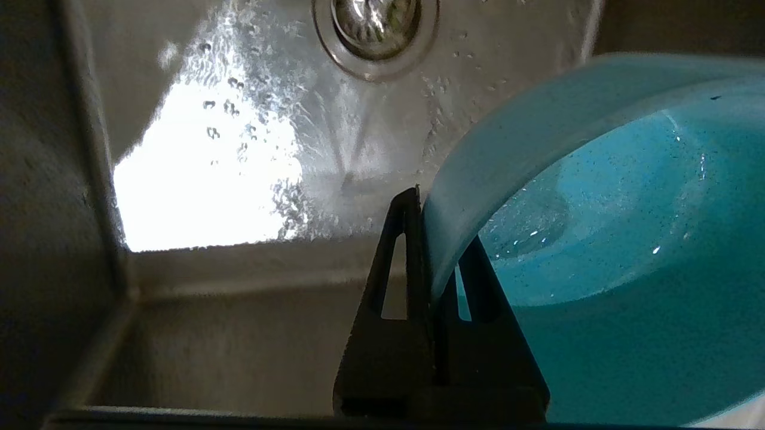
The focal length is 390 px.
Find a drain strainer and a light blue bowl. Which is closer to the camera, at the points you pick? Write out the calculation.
Drain strainer: at (375, 31), depth: about 36.0 cm
Light blue bowl: at (623, 239), depth: about 15.9 cm
Depths: 15.9 < 36.0
Closer: light blue bowl
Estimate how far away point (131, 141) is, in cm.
33.4
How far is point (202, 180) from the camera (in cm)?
36.3
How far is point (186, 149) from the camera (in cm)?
34.9
